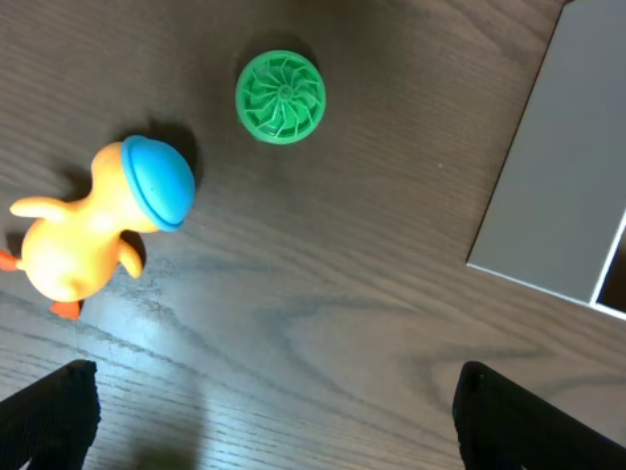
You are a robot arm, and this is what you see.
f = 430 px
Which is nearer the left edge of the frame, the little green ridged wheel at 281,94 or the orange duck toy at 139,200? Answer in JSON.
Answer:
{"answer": "the orange duck toy"}
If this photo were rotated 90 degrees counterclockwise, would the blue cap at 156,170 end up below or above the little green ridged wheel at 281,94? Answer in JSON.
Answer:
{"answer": "below"}
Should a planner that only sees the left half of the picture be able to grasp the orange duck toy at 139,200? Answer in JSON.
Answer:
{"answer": "yes"}
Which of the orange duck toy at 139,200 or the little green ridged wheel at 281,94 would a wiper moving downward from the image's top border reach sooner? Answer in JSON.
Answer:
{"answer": "the little green ridged wheel"}
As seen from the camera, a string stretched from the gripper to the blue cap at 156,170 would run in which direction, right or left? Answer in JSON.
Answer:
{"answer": "left"}
